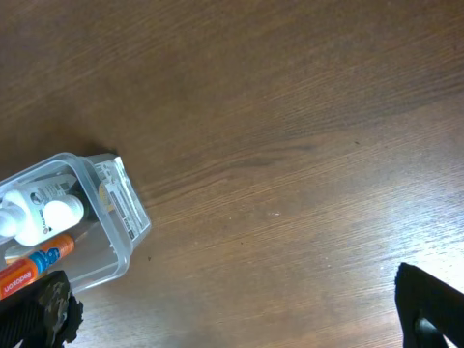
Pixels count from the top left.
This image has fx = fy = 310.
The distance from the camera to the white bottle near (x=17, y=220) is 12 inches.
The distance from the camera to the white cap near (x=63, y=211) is 11 inches.
